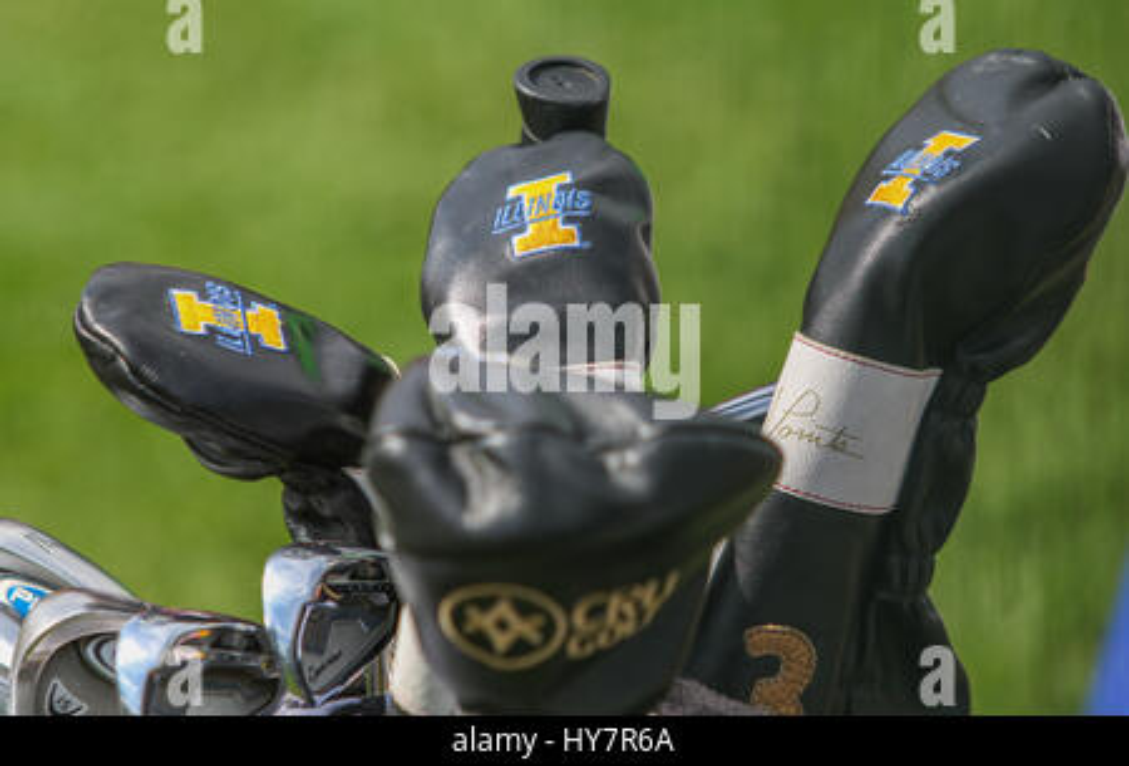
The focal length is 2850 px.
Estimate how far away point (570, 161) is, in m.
0.963
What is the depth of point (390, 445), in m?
0.781
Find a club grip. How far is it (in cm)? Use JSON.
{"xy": [563, 96], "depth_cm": 98.9}
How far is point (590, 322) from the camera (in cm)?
90.8
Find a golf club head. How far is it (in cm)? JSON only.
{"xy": [196, 666], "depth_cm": 91.8}
